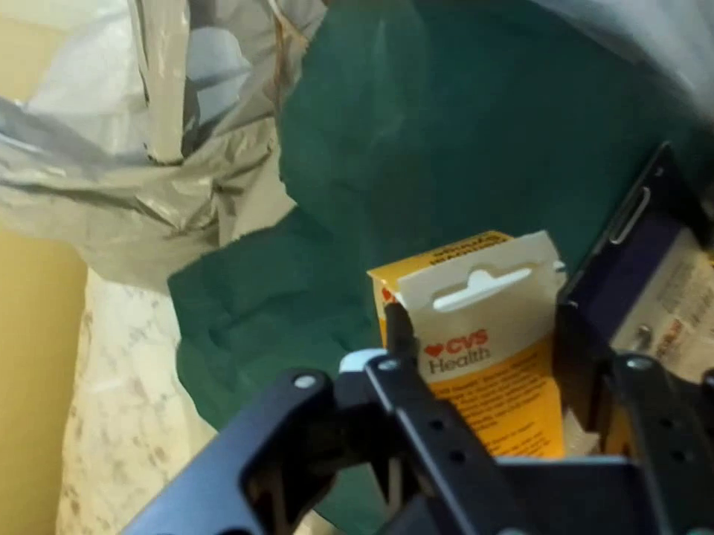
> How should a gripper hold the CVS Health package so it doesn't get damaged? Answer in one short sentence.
Grip it lightly by its sides so the thin cardboard isn't crushed.
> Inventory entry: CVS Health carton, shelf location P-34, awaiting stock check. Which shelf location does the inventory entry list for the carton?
Shelf location P-34
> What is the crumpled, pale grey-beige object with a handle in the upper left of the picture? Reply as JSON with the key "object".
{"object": "plastic bag"}
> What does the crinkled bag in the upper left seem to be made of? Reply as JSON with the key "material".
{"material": "plastic"}
> So is point (282, 385) further from the camera than 0.05 meters, would you say? Return JSON.
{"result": true}
